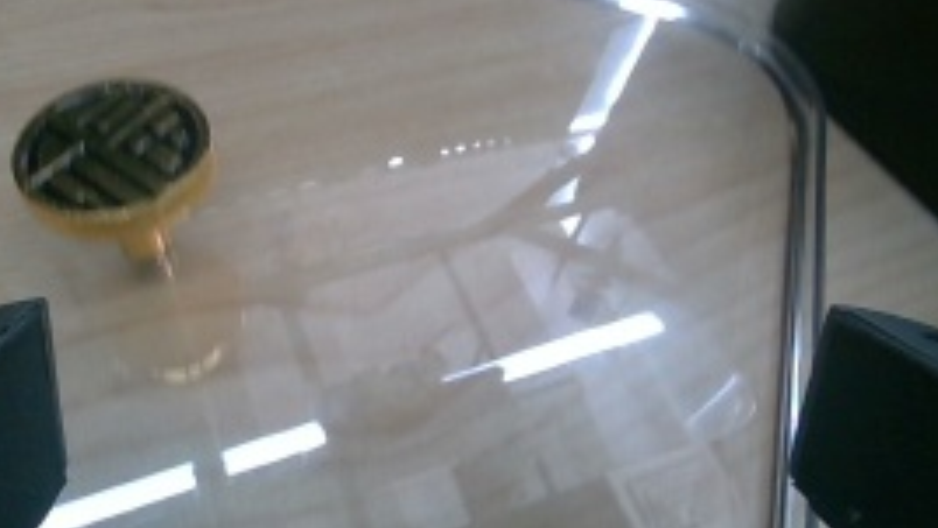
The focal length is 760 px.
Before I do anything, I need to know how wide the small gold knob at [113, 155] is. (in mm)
My estimate is 33mm.

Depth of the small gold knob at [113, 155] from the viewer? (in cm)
Looks like 12.5cm.

